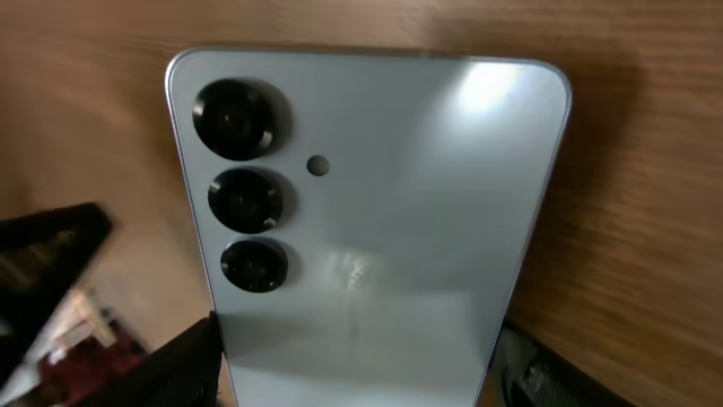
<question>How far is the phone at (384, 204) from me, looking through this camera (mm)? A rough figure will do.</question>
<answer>From where the picture was taken, the phone at (384, 204) is about 71 mm away.</answer>
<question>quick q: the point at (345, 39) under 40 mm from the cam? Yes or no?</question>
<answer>No</answer>
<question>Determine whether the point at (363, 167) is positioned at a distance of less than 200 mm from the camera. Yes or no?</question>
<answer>Yes</answer>
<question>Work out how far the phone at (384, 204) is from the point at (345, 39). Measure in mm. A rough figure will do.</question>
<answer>The phone at (384, 204) and the point at (345, 39) sit about 57 mm from each other.</answer>
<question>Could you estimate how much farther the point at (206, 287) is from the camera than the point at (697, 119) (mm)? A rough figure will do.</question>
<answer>The point at (206, 287) sits deeper in the scene than the point at (697, 119), by 197 mm.</answer>
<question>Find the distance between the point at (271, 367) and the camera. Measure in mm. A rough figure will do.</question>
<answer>The point at (271, 367) appears at a camera distance of 94 mm.</answer>
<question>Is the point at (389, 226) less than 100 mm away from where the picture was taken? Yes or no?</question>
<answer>Yes</answer>
